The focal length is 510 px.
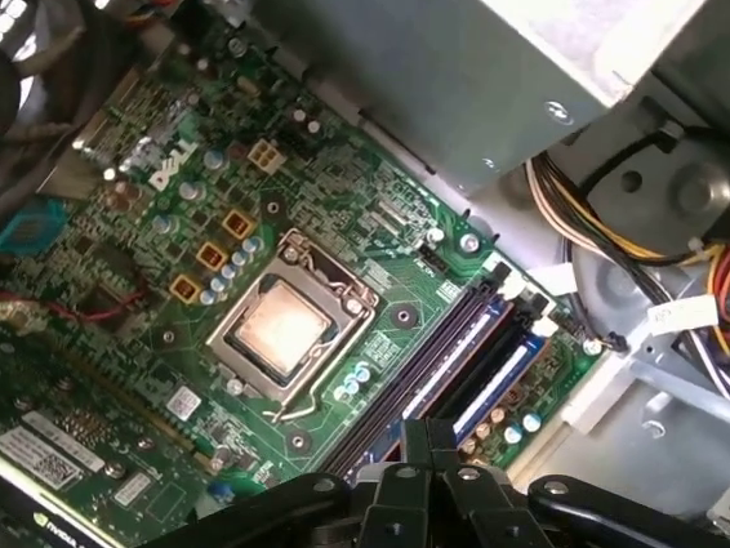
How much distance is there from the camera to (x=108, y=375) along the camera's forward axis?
234mm

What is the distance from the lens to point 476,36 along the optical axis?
9.4 centimetres

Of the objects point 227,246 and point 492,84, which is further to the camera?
point 227,246

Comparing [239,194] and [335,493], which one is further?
[239,194]

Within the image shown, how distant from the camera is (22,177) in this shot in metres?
0.173

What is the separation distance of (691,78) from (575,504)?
0.674 ft

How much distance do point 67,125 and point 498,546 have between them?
178 mm

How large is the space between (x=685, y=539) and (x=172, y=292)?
0.202m

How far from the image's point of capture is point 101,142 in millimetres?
229

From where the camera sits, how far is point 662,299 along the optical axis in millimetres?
216

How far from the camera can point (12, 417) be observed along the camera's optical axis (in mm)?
178

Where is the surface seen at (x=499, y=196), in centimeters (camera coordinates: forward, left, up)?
(23.3, -6.2, 3.6)

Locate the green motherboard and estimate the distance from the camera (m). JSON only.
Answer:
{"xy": [141, 292], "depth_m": 0.230}

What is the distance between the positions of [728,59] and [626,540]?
0.195 metres

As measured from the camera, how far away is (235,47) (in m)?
0.223

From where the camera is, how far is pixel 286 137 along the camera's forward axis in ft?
0.729

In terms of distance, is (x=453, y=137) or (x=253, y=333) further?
(x=253, y=333)

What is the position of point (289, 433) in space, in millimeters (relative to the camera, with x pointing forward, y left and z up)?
(232, 34, -73)
